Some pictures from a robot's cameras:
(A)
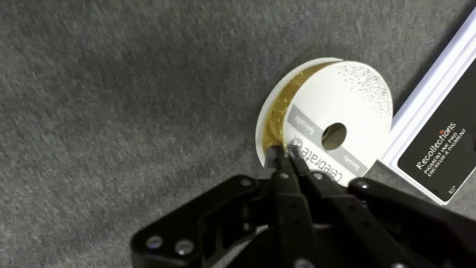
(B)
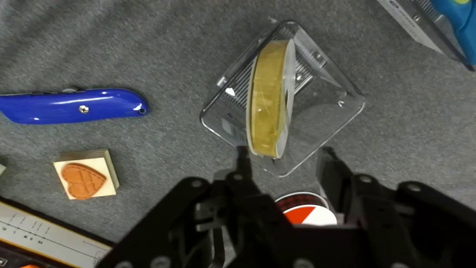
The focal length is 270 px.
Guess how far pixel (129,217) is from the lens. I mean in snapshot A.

approximately 0.188m

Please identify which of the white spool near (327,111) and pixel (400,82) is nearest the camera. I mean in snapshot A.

the white spool near (327,111)

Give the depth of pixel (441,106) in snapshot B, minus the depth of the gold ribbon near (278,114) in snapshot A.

0.173m

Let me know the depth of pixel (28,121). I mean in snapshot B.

approximately 0.272m

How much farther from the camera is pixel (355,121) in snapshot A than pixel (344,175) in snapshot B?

0.048m

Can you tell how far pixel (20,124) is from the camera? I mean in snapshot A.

approximately 0.147m

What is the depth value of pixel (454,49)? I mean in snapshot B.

approximately 0.228m

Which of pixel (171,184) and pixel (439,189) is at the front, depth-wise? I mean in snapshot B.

pixel (171,184)

